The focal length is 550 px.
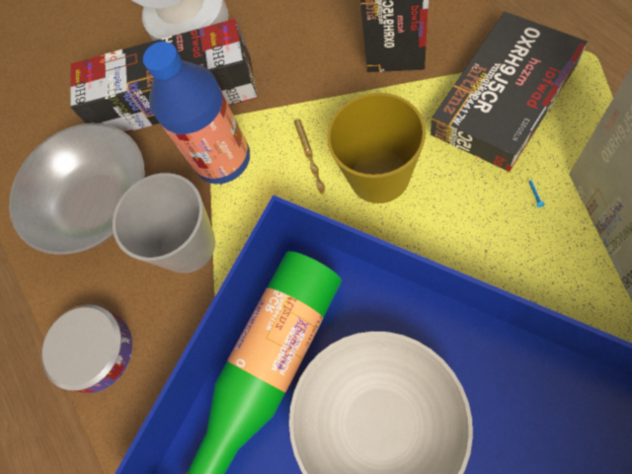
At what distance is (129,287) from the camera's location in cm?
58.9

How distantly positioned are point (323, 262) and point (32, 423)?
52.99 inches

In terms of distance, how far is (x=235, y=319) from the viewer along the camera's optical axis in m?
0.545

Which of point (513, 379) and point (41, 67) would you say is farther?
point (41, 67)

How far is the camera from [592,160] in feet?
1.656

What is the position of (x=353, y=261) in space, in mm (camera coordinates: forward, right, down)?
(559, 37, 25)

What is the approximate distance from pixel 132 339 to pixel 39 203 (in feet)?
0.664

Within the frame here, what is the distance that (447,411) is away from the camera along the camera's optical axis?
0.473m

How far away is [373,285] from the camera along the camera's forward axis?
0.547m

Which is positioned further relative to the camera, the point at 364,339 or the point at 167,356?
the point at 167,356

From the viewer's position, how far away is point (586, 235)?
53.7cm

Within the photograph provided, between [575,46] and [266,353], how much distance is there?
438 millimetres

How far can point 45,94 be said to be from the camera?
709 millimetres

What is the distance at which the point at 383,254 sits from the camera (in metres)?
0.507

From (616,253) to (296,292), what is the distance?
11.53 inches

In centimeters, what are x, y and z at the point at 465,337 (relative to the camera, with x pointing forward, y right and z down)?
(51.6, 13.8, 9.3)

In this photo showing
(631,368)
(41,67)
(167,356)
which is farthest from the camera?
(41,67)
